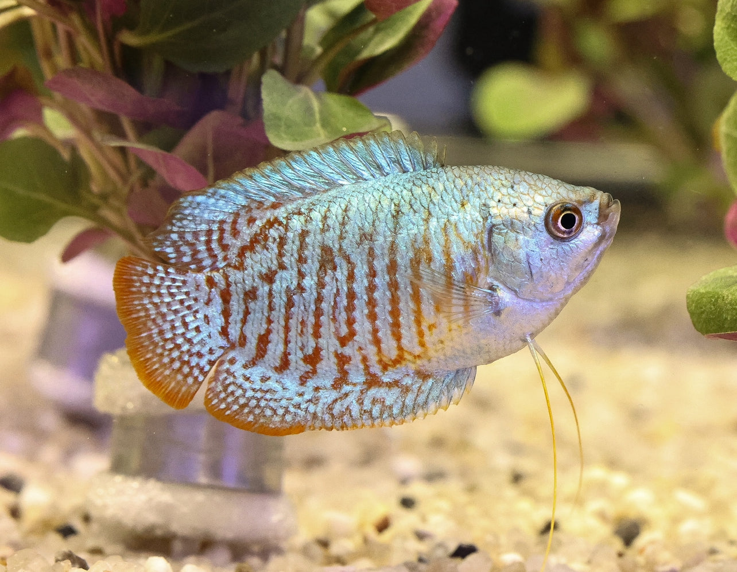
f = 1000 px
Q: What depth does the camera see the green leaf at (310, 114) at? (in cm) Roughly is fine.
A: 14
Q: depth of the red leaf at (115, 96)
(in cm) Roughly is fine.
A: 14
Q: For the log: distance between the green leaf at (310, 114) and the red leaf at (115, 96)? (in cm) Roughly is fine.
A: 3
